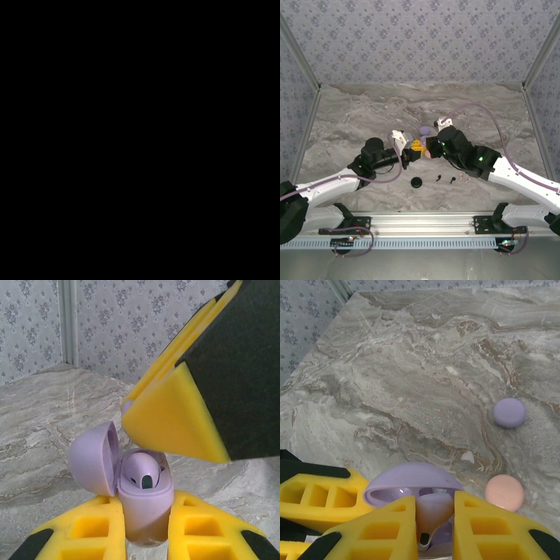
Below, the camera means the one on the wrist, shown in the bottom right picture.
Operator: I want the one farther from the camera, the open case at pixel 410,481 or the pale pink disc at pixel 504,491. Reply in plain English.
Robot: My answer is the pale pink disc.
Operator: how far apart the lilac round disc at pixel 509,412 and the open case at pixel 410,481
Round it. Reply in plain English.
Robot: About 0.28 m, straight-line.
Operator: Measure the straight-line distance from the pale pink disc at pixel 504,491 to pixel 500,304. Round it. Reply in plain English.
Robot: Roughly 0.40 m in a straight line.
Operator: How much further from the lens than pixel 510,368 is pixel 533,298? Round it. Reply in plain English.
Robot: Looks like 0.06 m.
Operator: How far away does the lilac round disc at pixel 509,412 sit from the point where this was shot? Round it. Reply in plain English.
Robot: Its depth is about 0.34 m.
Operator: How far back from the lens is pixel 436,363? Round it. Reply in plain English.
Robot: About 0.46 m from the camera.
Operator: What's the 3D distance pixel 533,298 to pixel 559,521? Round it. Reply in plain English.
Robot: 0.43 m
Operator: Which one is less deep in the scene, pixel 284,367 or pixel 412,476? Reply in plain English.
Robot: Looks like pixel 412,476.
